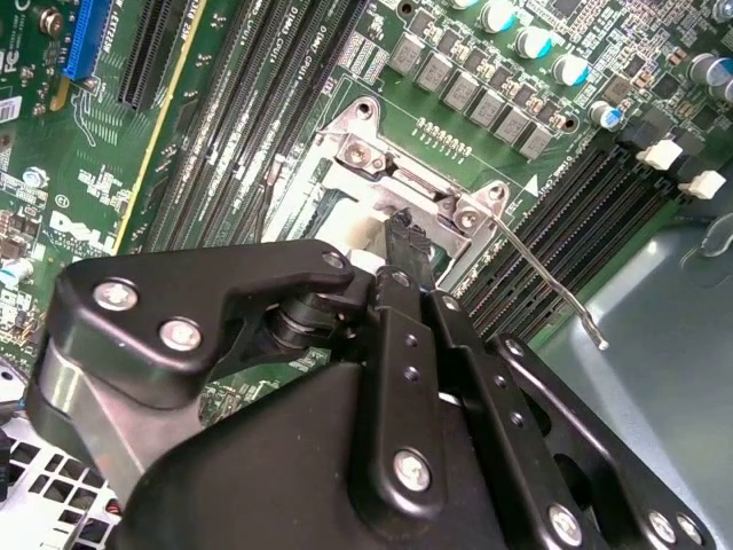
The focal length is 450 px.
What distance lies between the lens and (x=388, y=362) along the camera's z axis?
8.3 centimetres

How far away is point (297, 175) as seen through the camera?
0.163m

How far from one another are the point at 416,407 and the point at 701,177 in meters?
0.132

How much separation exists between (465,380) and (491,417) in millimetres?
14

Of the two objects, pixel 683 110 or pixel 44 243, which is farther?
pixel 44 243

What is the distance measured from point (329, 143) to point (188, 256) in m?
0.084

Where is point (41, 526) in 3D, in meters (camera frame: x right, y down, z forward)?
(-0.164, 0.129, 0.228)

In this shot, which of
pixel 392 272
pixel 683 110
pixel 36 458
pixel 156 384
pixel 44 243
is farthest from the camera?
pixel 36 458

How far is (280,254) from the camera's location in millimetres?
104

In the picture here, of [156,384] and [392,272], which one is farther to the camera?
[392,272]

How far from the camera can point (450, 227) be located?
0.167 m

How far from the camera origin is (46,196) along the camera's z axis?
170 mm

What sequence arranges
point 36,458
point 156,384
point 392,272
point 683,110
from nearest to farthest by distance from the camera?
point 156,384
point 392,272
point 683,110
point 36,458

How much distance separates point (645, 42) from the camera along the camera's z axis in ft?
0.457

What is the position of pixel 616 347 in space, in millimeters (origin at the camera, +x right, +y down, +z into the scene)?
(96, 29, 172)

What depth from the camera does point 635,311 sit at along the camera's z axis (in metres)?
0.173

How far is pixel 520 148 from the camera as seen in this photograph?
5.94 inches

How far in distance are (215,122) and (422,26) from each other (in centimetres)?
7.3

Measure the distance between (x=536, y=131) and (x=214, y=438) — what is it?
13.4 cm

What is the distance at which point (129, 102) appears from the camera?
0.469 feet

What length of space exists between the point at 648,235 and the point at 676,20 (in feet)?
0.242

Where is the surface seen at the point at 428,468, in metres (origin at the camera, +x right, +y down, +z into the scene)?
(0.009, 0.028, 0.065)

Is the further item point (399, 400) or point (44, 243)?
point (44, 243)
